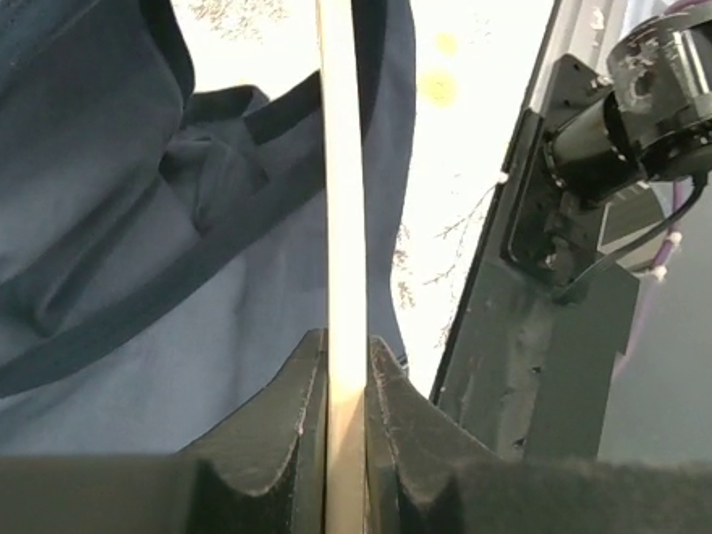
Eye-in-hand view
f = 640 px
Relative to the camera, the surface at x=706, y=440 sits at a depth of 17.7 inches.
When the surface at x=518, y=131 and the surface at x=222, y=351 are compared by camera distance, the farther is the surface at x=518, y=131.
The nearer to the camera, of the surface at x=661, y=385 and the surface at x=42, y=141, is the surface at x=42, y=141.
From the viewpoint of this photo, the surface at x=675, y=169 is 14.3 inches away.
